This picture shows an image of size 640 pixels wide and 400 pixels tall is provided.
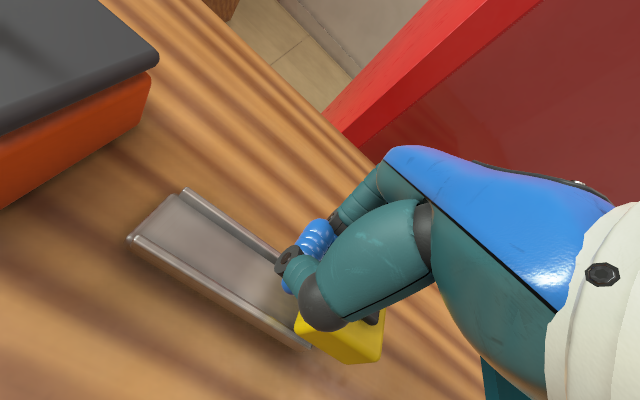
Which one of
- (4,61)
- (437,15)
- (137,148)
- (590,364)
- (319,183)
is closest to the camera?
(590,364)

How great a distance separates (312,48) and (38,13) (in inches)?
98.03

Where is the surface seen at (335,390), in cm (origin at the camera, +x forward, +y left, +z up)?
(20.8, -1.2, -14.4)

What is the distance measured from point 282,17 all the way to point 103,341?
2.602 metres

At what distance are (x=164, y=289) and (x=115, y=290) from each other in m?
0.024

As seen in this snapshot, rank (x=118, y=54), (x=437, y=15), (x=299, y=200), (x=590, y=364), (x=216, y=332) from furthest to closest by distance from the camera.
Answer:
(x=437, y=15) → (x=299, y=200) → (x=216, y=332) → (x=118, y=54) → (x=590, y=364)

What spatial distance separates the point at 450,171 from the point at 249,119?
0.241 meters

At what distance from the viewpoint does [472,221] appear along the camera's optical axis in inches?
2.56

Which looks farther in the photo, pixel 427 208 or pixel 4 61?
pixel 4 61

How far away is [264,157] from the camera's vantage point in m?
0.273

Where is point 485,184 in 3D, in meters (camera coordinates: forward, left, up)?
(0.070, -0.042, 0.004)

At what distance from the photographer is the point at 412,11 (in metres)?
2.119

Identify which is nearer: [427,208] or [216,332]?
[427,208]

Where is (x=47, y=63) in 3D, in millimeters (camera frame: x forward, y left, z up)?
(119, 118, 59)

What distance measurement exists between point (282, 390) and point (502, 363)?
0.560 ft

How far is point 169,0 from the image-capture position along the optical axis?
11.44 inches

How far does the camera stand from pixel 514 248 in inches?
2.18

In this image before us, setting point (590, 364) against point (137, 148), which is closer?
point (590, 364)

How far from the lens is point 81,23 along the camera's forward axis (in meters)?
0.138

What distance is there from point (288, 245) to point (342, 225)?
0.109m

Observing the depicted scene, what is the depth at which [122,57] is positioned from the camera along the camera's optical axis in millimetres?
144

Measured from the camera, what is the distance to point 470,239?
0.063m

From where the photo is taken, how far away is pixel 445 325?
13.24 inches
